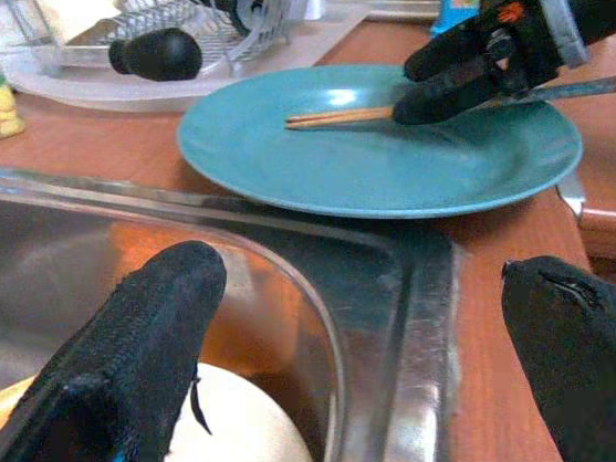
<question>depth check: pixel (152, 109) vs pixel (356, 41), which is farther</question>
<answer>Pixel (356, 41).</answer>
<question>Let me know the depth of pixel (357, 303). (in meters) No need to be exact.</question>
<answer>Around 0.19 meters.</answer>
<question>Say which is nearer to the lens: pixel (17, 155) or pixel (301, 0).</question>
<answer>Pixel (17, 155).</answer>
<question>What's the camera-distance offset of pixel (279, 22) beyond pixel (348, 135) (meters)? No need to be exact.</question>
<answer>Around 0.22 meters.</answer>
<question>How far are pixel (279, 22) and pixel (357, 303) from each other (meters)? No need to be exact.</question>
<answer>Around 0.44 meters.</answer>
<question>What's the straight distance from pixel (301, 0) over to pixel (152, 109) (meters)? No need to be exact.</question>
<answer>Around 0.30 meters.</answer>
